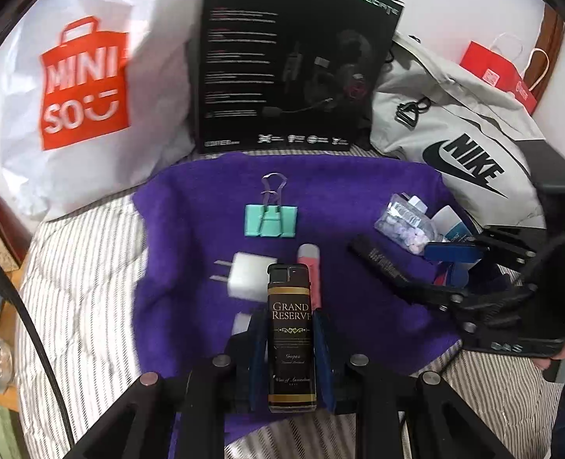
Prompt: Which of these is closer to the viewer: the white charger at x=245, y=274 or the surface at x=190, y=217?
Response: The nearer one is the white charger at x=245, y=274.

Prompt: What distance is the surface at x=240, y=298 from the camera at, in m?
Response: The camera is 0.166 metres from the surface at x=240, y=298.

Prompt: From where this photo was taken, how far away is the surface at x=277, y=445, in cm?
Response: 10.9 centimetres, roughly.

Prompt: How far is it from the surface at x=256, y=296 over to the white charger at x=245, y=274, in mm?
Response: Around 17 millimetres, point to point.

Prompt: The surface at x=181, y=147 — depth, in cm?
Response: Roughly 24.1 centimetres from the viewpoint.

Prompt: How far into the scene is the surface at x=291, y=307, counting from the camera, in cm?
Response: It's roughly 10.6 centimetres from the lens.

